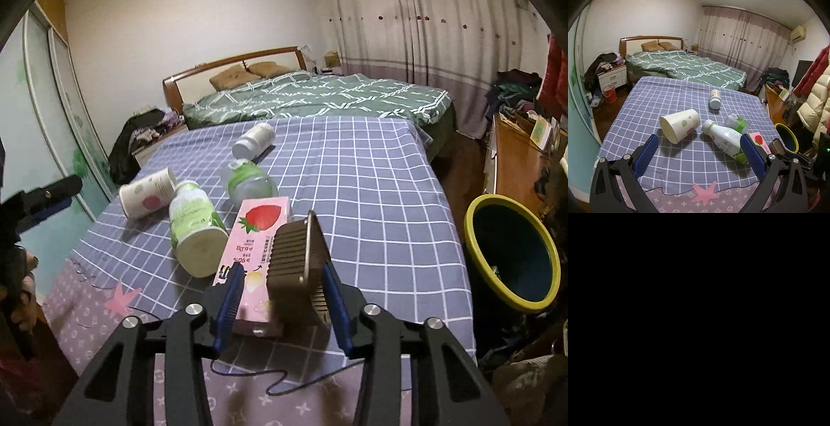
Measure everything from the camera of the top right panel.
the purple checked cloth @ (659,104) distance from lens = 0.33 metres.
